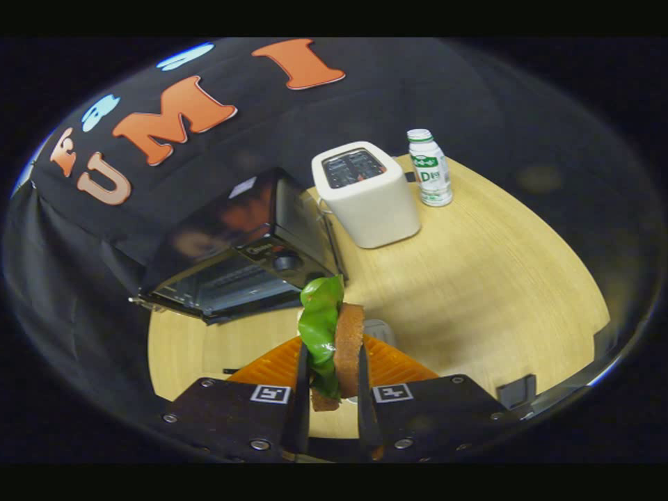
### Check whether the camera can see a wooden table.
yes

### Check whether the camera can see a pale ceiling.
no

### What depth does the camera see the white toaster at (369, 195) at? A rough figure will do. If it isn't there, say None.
It's about 0.29 m away.

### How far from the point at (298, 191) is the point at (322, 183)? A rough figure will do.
Around 0.07 m, point to point.

